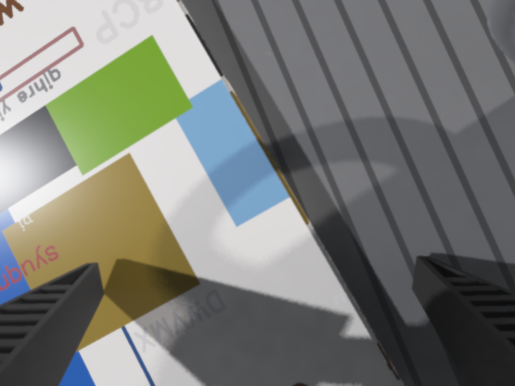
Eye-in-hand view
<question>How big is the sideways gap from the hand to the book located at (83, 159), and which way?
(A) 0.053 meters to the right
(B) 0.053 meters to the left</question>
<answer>(B)</answer>
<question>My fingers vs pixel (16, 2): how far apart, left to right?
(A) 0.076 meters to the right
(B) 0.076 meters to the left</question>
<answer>(B)</answer>
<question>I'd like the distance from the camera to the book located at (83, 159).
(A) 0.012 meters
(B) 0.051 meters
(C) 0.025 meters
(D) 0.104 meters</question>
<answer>(D)</answer>
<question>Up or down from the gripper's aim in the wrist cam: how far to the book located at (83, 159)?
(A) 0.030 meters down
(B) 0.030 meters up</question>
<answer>(B)</answer>
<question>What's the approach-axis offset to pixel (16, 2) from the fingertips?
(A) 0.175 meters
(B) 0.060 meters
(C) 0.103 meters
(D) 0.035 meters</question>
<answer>(D)</answer>
